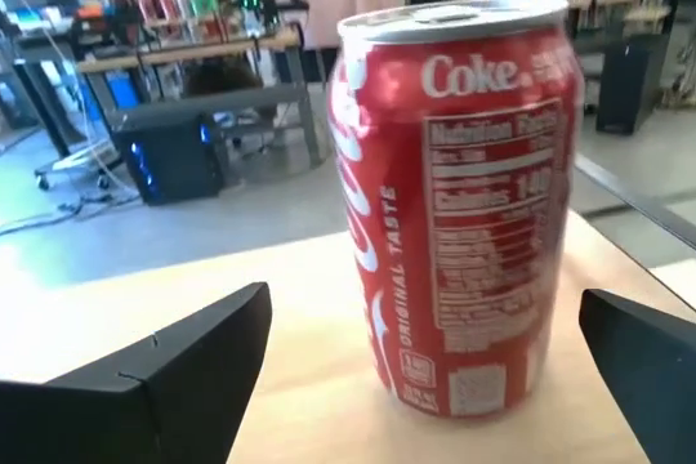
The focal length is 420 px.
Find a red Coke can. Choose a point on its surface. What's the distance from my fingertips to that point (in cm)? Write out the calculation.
Where the fingertips would meet: pixel (436, 302), depth ≈ 10.9 cm
Red Coke can: pixel (455, 205), depth ≈ 9.8 cm
Forward = object depth - fingertip depth = 9.8 - 10.9 = -1.1 cm
Right of the fingertips ≈ 0.3 cm
Down from the fingertips ≈ -2.5 cm
Straight-line distance = √(forward² + right² + down²) = √((-1.1)² + 0.3² + (-2.5)²) = 2.7 cm
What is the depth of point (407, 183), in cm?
9.6
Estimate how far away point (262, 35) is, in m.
2.519
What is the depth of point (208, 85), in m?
2.776
